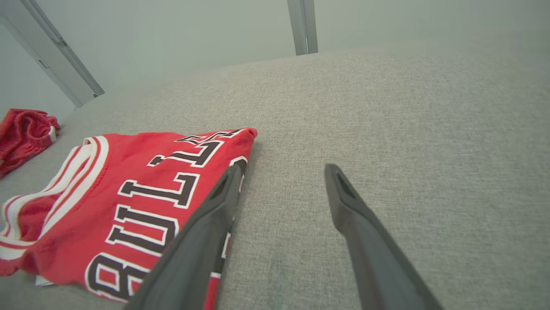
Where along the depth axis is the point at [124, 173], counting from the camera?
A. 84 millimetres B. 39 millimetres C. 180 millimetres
C
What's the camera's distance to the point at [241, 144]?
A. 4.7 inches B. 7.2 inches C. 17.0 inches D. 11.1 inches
B
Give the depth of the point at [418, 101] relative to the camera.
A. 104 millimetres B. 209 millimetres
B
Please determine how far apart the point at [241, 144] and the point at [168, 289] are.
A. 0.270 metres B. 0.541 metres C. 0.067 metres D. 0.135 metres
D
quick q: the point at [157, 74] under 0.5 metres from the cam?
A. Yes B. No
B
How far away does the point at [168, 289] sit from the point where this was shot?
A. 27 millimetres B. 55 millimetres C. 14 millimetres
B
